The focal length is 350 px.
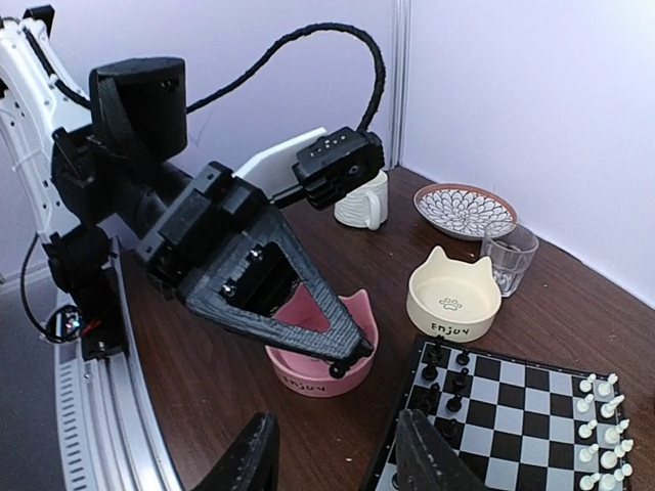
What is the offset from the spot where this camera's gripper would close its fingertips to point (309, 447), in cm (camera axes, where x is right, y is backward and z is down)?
(-2.4, -20.9, 14.6)

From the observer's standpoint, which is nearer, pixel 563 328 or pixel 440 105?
pixel 563 328

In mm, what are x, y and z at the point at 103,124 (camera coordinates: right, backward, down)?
(-138, -170, -72)

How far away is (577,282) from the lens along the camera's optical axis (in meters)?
0.496

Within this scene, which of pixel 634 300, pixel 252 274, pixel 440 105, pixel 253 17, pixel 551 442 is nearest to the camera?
pixel 252 274

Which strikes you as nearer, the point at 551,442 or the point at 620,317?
the point at 551,442

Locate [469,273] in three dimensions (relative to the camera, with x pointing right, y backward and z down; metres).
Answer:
(0.197, -0.476, 0.044)

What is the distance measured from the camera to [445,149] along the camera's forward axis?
79.0 cm

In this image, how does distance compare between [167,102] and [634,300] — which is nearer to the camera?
[167,102]

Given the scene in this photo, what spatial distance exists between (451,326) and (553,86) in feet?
1.608

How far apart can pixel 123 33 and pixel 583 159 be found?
842 millimetres

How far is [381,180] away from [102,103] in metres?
0.514

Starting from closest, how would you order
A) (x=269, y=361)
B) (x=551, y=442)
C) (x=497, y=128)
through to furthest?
(x=551, y=442) → (x=269, y=361) → (x=497, y=128)

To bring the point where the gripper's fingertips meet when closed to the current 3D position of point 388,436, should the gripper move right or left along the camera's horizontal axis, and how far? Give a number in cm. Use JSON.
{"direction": "right", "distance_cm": 5.1}

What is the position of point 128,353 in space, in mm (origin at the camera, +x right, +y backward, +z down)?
(-267, -385, 144)

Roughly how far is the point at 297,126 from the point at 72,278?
54.7 centimetres

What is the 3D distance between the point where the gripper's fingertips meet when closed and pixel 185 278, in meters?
0.106

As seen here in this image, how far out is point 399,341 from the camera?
0.417 m

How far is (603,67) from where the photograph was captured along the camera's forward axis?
41.6cm

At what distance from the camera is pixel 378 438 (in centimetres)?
30.8

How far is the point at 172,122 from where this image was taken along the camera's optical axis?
184 mm

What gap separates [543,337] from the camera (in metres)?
0.405

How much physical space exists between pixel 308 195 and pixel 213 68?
514mm

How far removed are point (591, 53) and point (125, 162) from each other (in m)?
0.685

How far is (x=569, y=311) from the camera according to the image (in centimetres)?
44.1

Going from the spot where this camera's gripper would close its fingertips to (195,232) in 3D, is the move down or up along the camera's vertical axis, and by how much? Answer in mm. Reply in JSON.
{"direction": "up", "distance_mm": 59}

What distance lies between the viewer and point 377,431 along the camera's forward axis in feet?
1.031
